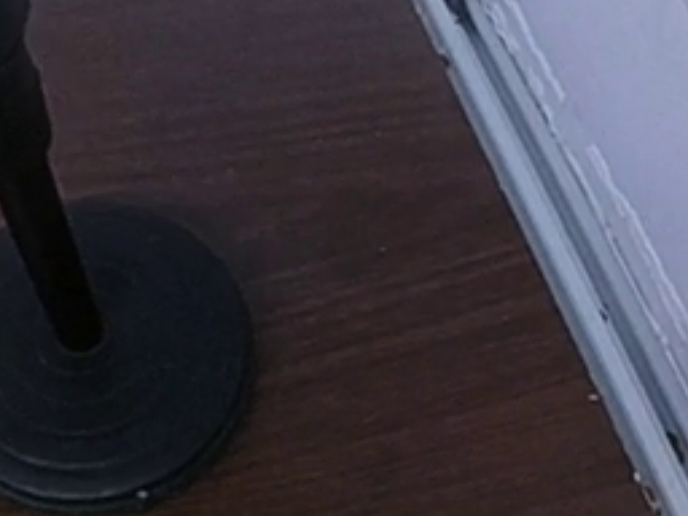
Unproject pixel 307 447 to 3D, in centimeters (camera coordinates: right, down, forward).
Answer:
(-1.3, 6.3, 30.2)

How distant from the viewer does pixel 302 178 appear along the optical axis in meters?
0.36

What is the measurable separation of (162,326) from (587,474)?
0.506 ft

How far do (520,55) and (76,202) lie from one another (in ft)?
0.82

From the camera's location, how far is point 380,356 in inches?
12.74

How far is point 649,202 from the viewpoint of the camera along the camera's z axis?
0.39 m

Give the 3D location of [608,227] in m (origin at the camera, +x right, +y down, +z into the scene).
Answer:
(0.121, -0.014, 0.406)

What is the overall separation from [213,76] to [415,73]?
0.292 ft

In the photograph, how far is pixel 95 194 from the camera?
34.6 centimetres

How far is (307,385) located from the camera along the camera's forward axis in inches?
12.37

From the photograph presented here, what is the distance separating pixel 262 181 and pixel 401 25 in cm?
11.3

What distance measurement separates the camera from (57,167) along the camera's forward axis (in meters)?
0.35

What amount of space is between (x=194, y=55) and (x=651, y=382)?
0.24 meters

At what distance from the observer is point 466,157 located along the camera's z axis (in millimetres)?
376

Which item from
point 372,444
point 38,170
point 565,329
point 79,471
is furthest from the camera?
point 565,329

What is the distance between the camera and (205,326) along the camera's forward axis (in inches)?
11.97

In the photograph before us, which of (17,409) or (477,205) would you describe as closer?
(17,409)

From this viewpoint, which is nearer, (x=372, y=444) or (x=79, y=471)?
(x=79, y=471)

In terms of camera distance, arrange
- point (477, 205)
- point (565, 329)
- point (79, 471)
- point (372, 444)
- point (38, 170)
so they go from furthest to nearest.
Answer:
point (477, 205), point (565, 329), point (372, 444), point (79, 471), point (38, 170)

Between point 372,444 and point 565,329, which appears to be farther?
point 565,329

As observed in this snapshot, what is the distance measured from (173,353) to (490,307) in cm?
12.0

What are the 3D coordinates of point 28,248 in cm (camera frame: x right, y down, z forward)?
(-8.6, -0.2, 24.0)

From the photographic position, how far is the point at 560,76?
0.44 metres
